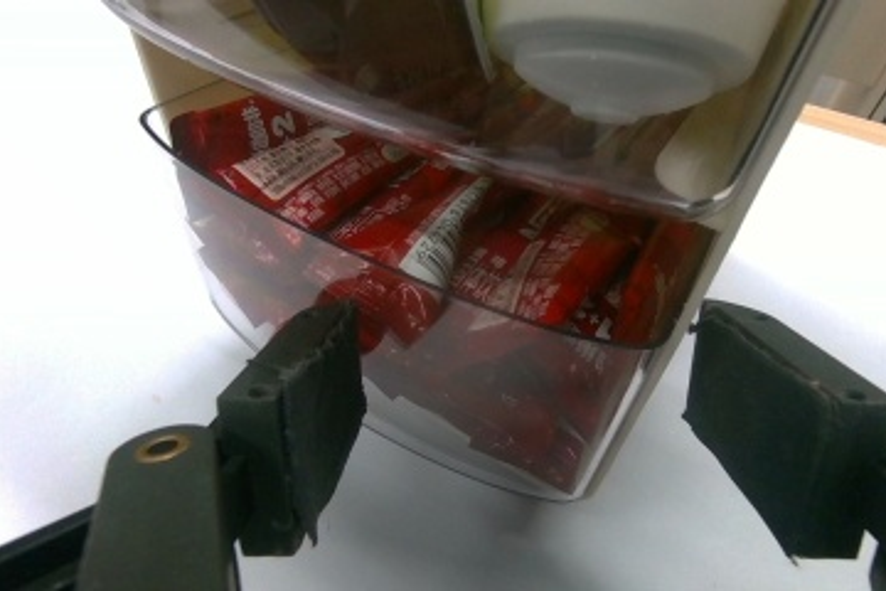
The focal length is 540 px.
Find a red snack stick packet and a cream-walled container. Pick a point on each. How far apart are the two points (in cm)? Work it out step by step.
Red snack stick packet: at (313, 178), depth ≈ 13.1 cm
Cream-walled container: at (631, 57), depth ≈ 6.2 cm
Gap across the image ≈ 5.8 cm
Depth gap = 13.1 − 6.2 = 6.9 cm
Distance = √(gap across the image² + depth gap²) = √(5.8² + 6.9²) = 9.0 cm
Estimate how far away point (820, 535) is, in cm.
7.0
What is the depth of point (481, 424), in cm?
10.1
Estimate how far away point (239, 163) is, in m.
0.107
